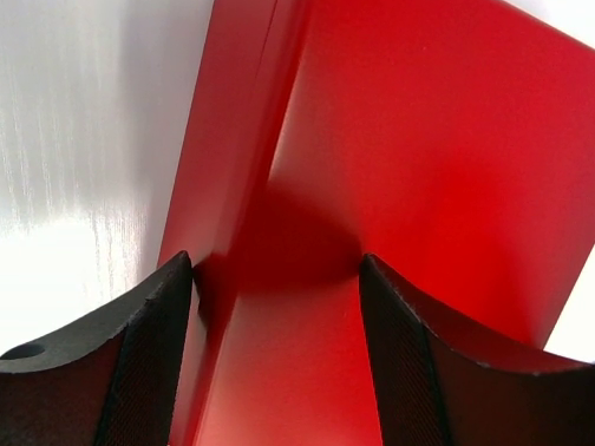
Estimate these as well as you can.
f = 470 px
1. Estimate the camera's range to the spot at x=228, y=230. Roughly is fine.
12 cm
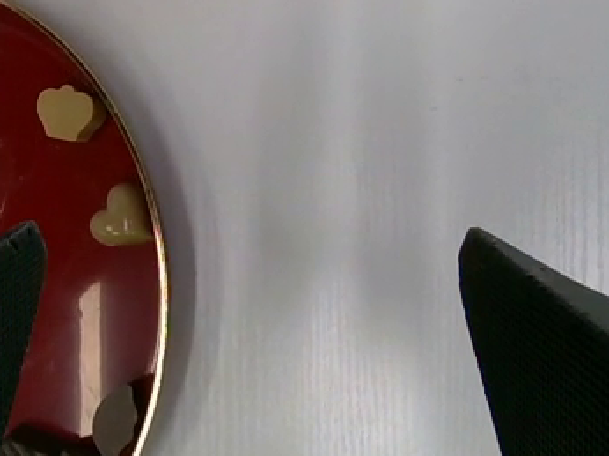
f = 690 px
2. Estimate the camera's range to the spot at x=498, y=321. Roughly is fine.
13 cm
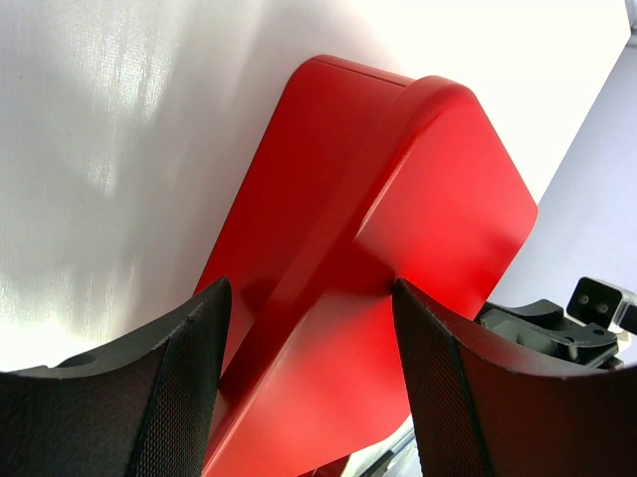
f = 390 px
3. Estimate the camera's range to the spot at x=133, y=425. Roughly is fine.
7 cm
